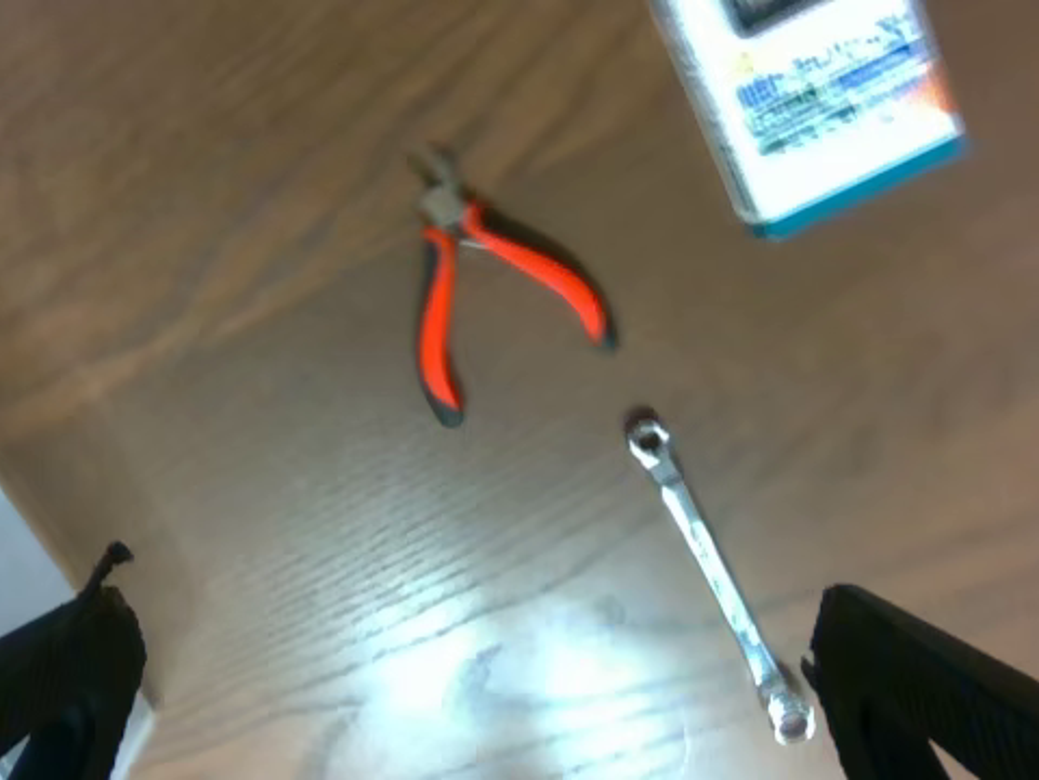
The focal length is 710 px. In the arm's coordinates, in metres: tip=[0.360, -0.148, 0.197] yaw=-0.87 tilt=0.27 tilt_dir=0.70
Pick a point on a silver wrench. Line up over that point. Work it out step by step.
Silver wrench: pixel (786, 705)
Where the gripper would land: (473, 392)
Offset right in the image ≈ 0.144 m
Offset up in the image ≈ -0.146 m
Image right, in the arm's axes = (cos(yaw), sin(yaw)) = (cos(-0.87), sin(-0.87)) = (0.645, -0.764)
Image up, in the arm's axes = (-sin(yaw), cos(yaw)) = (0.764, 0.645)
Move = offset right * image right + offset up * image up = 0.144 * (0.645, -0.764) + (-0.146) * (0.764, 0.645) = (-0.019, -0.204) m
New position = tip + move = (0.360, -0.148) + (-0.019, -0.204) = (0.341, -0.352) m
Length of the move = sqrt((-0.019)^2 + (-0.204)^2) = 0.205 m
Lined up to begin with (within 0.02 m)? 0.205 >= 0.02, so no
